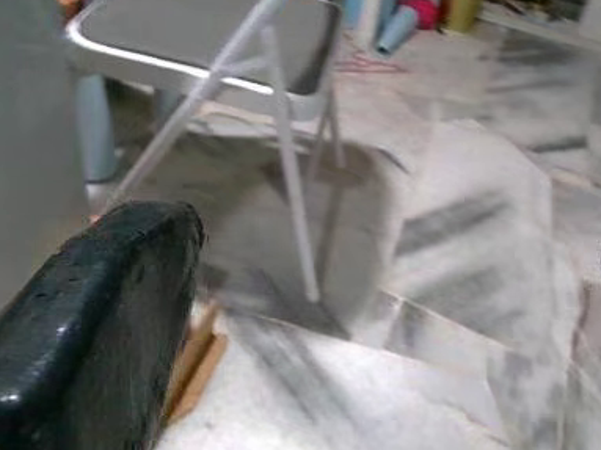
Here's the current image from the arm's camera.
what is distance of pixel x=330, y=283 to the camera
Answer:
~118.3 cm
Quick one: depth of pixel x=298, y=289?
Answer:
~116.0 cm
Distance of pixel x=234, y=82 from the lens?
Answer:
~88.7 cm
Calculate the distance from pixel x=330, y=283 to pixel x=562, y=309.
Answer:
~44.9 cm
Estimate the real-world distance between pixel x=278, y=356 and pixel x=234, y=82.
Answer:
~43.7 cm
